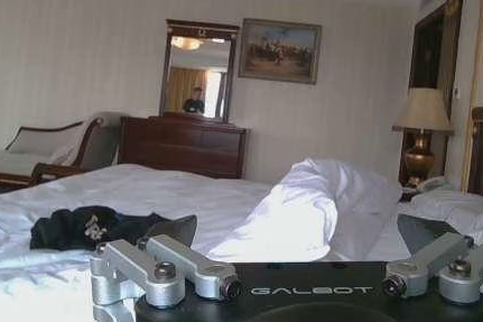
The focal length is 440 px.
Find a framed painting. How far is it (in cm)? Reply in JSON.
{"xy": [280, 52], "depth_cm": 439.0}
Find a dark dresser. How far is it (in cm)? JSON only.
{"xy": [172, 144], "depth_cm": 396.0}
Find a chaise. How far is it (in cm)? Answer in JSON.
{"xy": [86, 144], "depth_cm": 372.1}
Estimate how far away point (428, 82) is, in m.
4.163
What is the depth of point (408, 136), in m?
4.191
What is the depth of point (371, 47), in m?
4.382
